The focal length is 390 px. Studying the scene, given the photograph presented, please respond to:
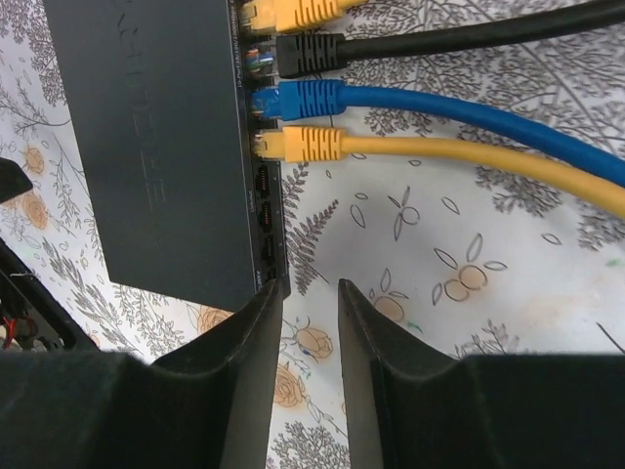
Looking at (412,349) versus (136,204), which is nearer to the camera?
(412,349)

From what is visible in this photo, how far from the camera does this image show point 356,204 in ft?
0.50

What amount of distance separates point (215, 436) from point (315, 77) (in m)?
0.12

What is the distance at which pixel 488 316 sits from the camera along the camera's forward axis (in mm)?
140

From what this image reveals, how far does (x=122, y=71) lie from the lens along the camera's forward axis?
154mm

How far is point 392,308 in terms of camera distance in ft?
0.52

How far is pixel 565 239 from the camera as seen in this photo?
0.12m

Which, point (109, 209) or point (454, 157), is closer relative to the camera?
point (454, 157)

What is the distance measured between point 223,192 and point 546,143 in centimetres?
10.8

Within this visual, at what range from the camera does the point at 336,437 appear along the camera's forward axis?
197mm

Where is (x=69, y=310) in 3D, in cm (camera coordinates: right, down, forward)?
(-18.6, 5.4, 29.0)

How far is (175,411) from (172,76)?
0.13 metres

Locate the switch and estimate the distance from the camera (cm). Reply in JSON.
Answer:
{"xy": [157, 147], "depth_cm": 15.8}

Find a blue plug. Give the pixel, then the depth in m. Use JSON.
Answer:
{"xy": [303, 99], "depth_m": 0.130}

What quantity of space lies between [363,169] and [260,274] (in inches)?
2.29

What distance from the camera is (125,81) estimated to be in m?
0.15

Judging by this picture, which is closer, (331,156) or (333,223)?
(331,156)

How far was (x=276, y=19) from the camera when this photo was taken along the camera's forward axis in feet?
0.41

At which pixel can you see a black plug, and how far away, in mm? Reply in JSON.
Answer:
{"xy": [312, 54], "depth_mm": 124}

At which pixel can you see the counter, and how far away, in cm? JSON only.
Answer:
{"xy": [440, 244], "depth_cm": 14.0}

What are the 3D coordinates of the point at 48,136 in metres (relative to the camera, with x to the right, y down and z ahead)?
(-0.165, -0.064, 0.236)
